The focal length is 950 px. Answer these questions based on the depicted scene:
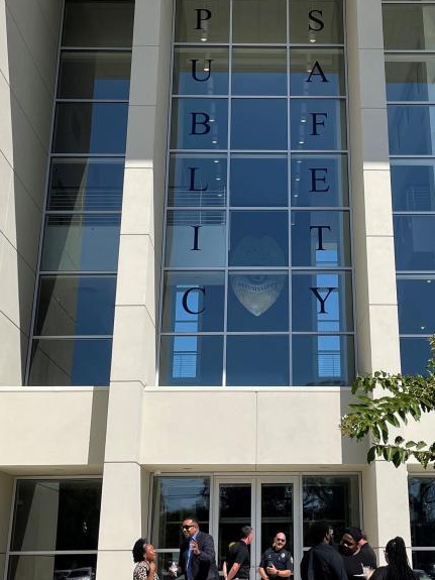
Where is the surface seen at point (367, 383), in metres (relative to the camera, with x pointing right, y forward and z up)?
(0.81, 5.16, -0.50)

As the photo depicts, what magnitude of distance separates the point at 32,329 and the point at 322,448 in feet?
21.0

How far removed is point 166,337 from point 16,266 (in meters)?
3.23

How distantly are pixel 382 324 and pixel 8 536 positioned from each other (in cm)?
787

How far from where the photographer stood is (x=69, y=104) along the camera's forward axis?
69.9ft

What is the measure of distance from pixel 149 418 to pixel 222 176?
563 centimetres

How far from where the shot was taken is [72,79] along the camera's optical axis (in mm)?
21419

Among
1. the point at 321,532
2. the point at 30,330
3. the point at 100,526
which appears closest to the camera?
the point at 321,532

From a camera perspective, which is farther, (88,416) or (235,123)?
(235,123)

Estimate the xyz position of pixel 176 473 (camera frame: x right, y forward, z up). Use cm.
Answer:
(-75, 1831, -336)

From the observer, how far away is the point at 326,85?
21130 mm

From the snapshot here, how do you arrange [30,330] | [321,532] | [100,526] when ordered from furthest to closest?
[30,330] > [100,526] > [321,532]

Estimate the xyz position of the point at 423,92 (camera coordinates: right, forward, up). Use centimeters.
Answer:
(462, 2065, 442)

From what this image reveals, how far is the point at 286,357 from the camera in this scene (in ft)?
62.0

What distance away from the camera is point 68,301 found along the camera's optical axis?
20.1 meters

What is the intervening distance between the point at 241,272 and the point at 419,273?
3639mm

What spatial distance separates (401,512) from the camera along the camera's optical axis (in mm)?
16611

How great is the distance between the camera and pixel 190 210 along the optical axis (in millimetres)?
20191

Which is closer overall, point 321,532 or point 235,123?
point 321,532

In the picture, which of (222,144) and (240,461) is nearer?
(240,461)

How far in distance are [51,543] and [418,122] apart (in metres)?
11.3

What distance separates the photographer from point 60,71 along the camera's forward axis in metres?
21.4

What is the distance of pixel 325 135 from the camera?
2076 centimetres
